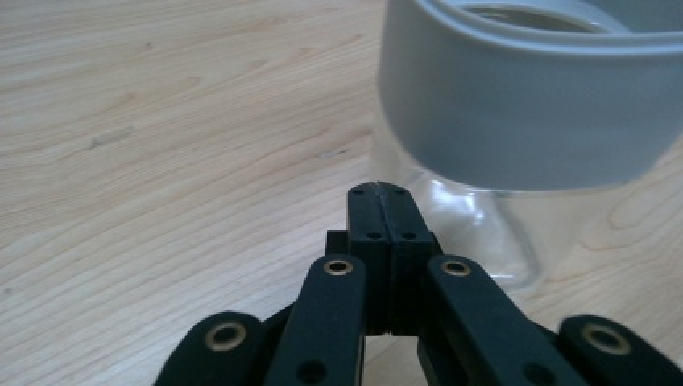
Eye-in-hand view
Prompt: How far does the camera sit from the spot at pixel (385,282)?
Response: about 8.4 centimetres

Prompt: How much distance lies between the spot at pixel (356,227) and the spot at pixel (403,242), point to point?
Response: about 1.3 centimetres

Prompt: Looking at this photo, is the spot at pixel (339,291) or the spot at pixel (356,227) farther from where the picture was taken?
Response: the spot at pixel (356,227)

